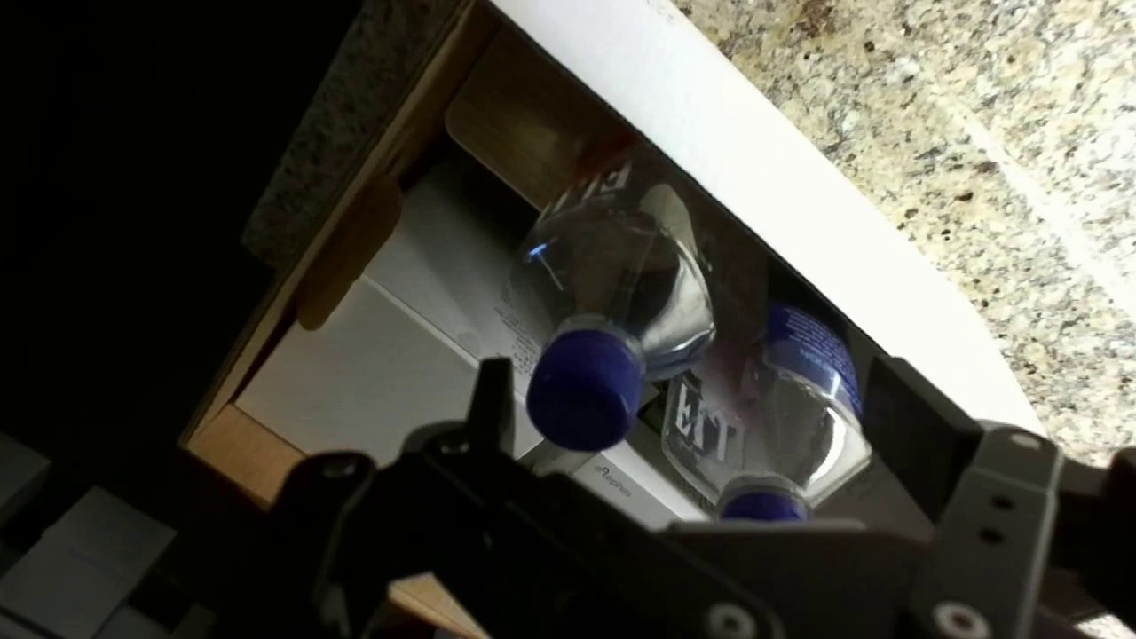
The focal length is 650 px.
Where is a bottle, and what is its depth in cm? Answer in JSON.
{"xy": [763, 440], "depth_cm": 22.3}
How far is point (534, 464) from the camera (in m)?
0.427
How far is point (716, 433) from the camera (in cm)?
23.8
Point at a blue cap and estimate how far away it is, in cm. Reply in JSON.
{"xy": [763, 507], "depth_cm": 20.5}
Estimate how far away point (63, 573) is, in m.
2.480
